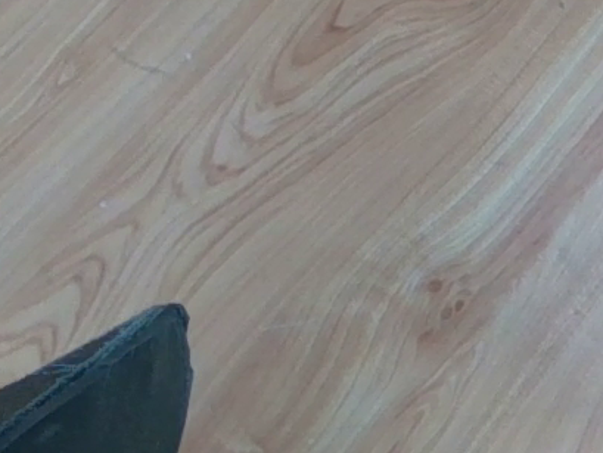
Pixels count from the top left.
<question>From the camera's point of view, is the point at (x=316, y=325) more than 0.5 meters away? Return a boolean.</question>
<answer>false</answer>
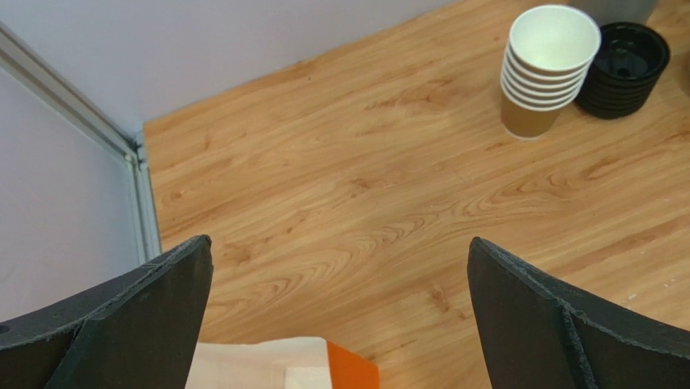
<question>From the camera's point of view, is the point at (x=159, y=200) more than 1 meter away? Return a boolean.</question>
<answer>false</answer>
